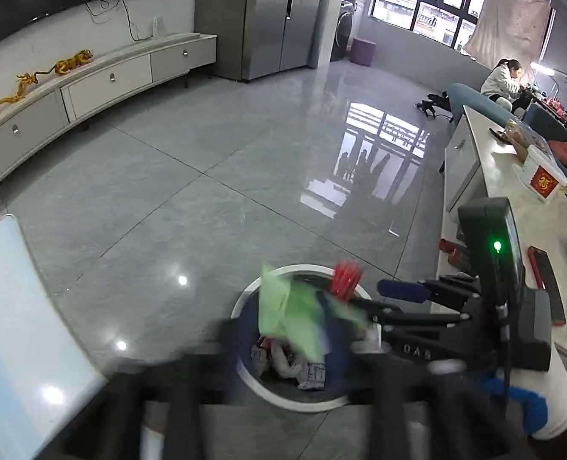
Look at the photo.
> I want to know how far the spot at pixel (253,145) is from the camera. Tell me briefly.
Approximately 118.0 centimeters.
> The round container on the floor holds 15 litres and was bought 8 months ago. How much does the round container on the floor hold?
The round container on the floor holds 15 litres.
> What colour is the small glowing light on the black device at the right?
Green
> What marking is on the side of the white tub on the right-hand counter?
A red label with yellow markings
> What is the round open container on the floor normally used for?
It is normally used for holding rubbish.
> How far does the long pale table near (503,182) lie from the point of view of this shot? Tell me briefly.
Maybe 50.4 centimeters.
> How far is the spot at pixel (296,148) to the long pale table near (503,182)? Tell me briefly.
I get 91.6 centimeters.
